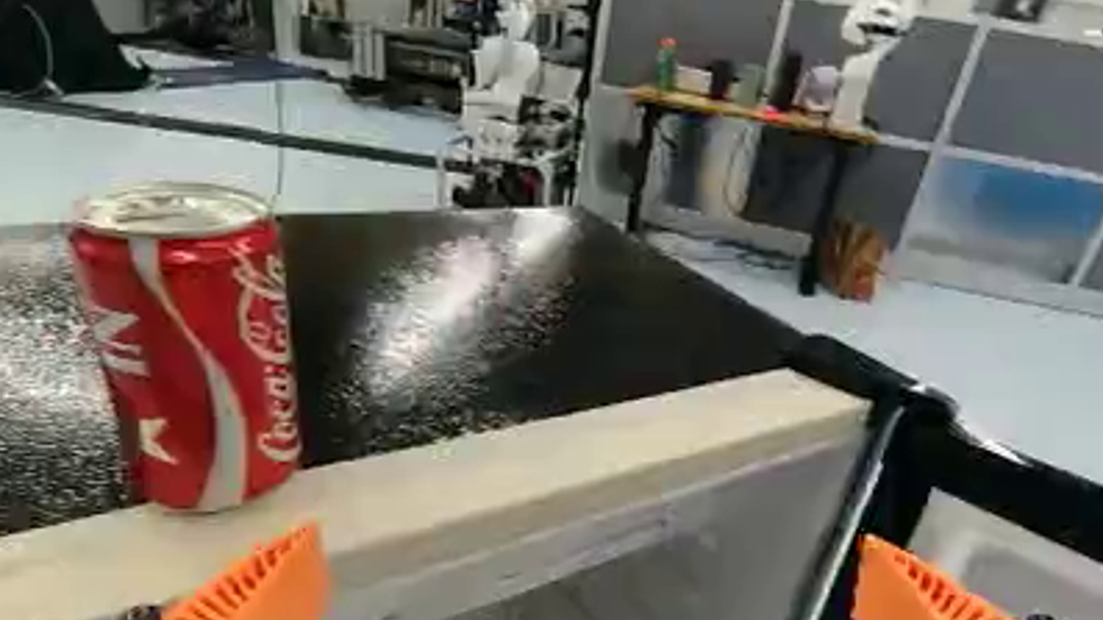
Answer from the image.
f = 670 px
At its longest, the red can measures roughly 11 cm.
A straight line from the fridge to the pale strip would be 19 cm long.
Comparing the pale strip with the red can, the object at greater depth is the pale strip.
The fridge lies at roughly 44 cm from the camera.
